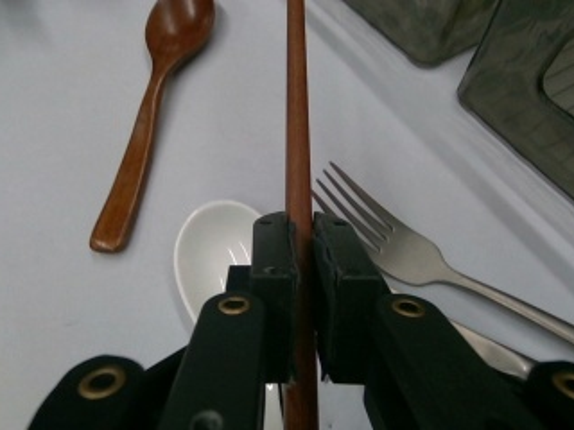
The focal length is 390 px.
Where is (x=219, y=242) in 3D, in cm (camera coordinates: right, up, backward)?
(-2.7, -1.1, -15.3)

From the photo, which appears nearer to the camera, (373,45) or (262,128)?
(262,128)

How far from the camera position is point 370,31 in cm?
23.4

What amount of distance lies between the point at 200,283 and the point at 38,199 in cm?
10.3

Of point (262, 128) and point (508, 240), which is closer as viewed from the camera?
point (508, 240)

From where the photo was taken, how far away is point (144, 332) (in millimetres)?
151

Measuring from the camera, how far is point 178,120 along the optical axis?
0.677ft

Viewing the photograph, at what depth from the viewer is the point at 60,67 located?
232 millimetres

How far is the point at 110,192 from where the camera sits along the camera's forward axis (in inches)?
7.03

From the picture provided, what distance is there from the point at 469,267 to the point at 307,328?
0.104 m

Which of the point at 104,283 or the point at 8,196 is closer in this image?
the point at 104,283

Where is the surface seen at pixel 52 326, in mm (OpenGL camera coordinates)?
(-96, -46, -153)

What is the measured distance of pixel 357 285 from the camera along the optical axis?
73 millimetres

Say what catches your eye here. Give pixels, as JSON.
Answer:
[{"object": "chopstick", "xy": [295, 108]}]

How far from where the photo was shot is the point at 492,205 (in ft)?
0.578

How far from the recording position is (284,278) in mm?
73

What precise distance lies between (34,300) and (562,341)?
0.207 m

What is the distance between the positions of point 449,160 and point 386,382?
147 millimetres
